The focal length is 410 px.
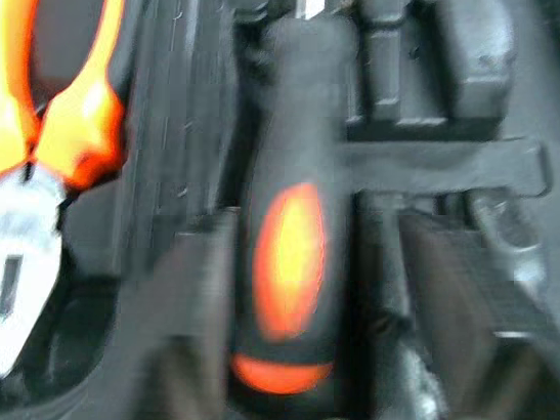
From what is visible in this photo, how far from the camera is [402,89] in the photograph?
4.64 inches

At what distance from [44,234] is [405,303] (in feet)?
0.295

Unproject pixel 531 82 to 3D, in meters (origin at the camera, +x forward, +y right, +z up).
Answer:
(0.130, 0.083, 0.042)

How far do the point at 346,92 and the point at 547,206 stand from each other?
6.9cm

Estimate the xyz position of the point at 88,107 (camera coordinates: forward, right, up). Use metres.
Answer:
(0.107, -0.051, 0.027)

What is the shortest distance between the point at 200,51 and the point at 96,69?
0.094 feet

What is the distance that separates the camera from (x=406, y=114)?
0.117 metres

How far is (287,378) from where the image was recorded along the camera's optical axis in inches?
3.49

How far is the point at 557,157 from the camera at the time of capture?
0.404 ft

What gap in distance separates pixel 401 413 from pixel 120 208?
0.081 meters

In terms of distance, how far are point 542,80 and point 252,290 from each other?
11.7 cm

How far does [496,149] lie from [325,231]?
0.228ft

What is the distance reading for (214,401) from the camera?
0.260ft

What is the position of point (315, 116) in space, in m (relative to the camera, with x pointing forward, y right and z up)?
(0.099, 0.009, 0.023)

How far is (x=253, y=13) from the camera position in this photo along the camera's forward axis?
12.0 cm

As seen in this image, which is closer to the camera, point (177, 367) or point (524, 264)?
point (177, 367)

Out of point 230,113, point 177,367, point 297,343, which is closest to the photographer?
point 177,367

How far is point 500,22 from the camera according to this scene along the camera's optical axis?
115mm

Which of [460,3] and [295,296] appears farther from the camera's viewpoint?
[460,3]

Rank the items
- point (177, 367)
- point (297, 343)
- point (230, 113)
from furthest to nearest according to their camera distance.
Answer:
point (230, 113) > point (297, 343) > point (177, 367)

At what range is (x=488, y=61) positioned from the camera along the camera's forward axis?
11.2cm

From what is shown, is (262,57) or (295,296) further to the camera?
(262,57)

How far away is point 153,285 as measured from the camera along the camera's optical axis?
8.1cm
